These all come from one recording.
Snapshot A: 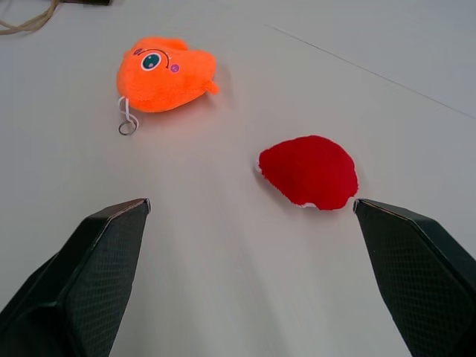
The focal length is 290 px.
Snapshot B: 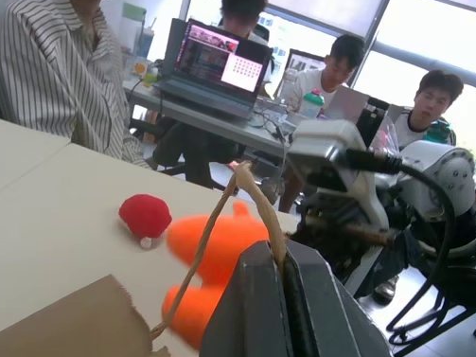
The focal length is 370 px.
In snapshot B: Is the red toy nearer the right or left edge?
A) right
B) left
B
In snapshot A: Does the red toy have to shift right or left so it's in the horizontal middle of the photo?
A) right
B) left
B
